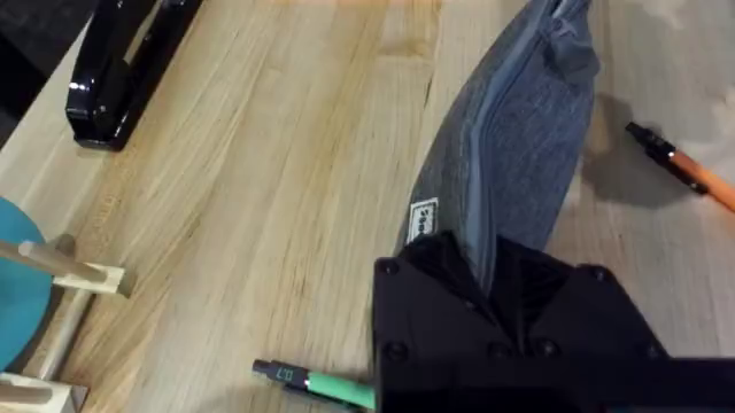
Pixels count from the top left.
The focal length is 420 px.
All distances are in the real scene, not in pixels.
how far away is the point at (386, 254) from the point at (301, 391)
=> The vector from the point at (301, 391) to the point at (386, 254) has a length of 94mm.
Taking 100mm as the threshold, is the point at (309, 155) beyond it from the camera? Yes or no?
=> yes
From the camera's point of view, how much farther is the point at (21, 76) than the point at (386, 254)?
=> The front-to-back separation from the point at (386, 254) back to the point at (21, 76) is 862mm.
If I'm looking through this camera, how far away is the point at (129, 156)?
=> The scene depth at the point at (129, 156) is 313mm.
Range to the point at (301, 391)?
=> The range from the camera to the point at (301, 391) is 229mm.
How far into the scene is the point at (456, 164), counting from the camera?
=> In this image, the depth of the point at (456, 164) is roughly 188mm.
How far is the point at (120, 82) from where the picture was taken?
=> Along the camera's viewing axis, the point at (120, 82) is 311mm out.
